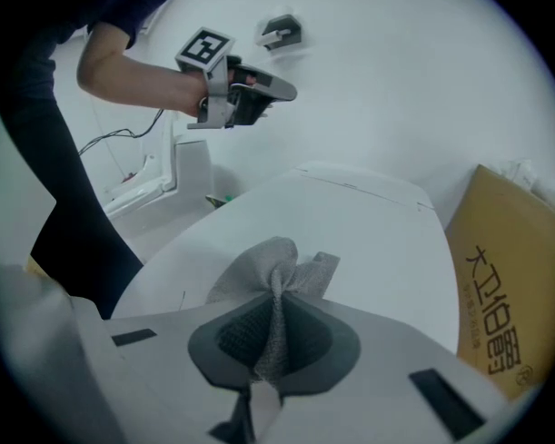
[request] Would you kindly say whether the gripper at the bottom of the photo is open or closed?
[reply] The gripper is closed on a piece of grey fabric.
[request] How far into the scene is the spot at column 366, row 226, counting from the camera in centimeters? Tell me briefly.
[reply] Its depth is about 19.3 cm.
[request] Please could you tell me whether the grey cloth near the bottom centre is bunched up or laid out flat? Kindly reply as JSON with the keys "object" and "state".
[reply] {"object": "grey cloth", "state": "bunched up"}
[request] Estimate how far from the lens pixel column 269, row 314 is. (Unit: centimeters) Tell me briefly.
[reply] 8.9 cm.
[request] depth from camera for the cloth at column 278, row 271
(Unit: centimeters) Tell me briefly.
[reply] Its depth is about 11.4 cm.
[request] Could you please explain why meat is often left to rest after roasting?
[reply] Resting lets the juices settle back through the meat, so less is lost when it is carved.
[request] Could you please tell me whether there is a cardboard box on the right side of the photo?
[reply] Yes, there is.
